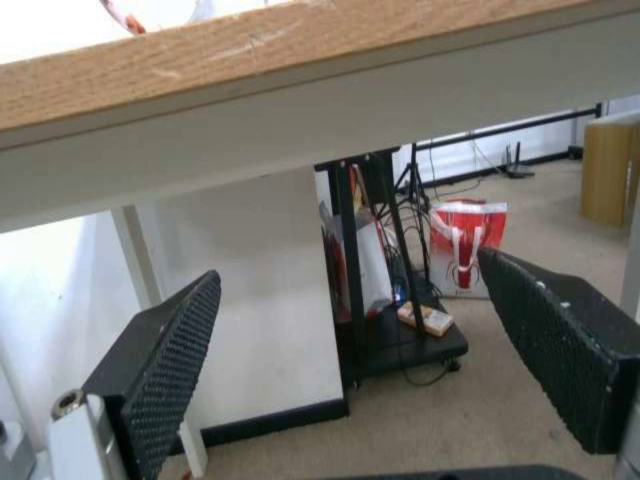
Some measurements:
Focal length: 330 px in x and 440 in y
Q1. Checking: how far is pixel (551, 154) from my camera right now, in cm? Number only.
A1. 304.2

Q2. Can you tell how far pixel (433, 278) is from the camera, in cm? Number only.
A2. 143.8

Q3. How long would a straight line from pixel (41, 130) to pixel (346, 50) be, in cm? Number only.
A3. 15.0

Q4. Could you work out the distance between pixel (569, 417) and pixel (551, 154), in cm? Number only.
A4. 368.6

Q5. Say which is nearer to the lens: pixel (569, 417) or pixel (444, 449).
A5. pixel (569, 417)

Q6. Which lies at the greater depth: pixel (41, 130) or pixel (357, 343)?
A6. pixel (357, 343)

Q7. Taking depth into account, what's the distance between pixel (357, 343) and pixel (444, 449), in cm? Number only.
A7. 34.5

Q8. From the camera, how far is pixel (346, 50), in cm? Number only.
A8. 14.4

